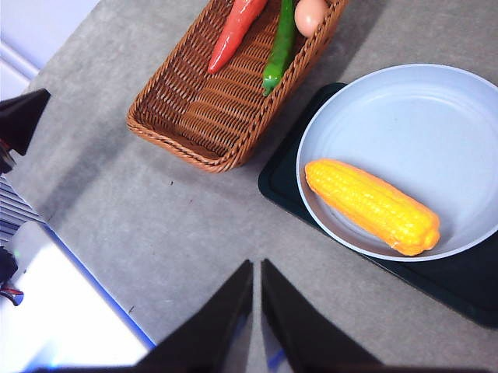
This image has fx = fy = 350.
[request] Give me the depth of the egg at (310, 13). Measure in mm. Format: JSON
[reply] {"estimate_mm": 415}
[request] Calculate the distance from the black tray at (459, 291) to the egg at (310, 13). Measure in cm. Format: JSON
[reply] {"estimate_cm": 33.2}
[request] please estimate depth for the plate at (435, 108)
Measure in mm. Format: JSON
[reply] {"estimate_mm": 346}
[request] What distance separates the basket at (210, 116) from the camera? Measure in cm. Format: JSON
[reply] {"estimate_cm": 46.3}
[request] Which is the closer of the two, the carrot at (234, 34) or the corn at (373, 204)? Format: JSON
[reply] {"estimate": "corn"}
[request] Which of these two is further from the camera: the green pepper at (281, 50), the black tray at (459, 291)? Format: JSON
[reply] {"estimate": "green pepper"}
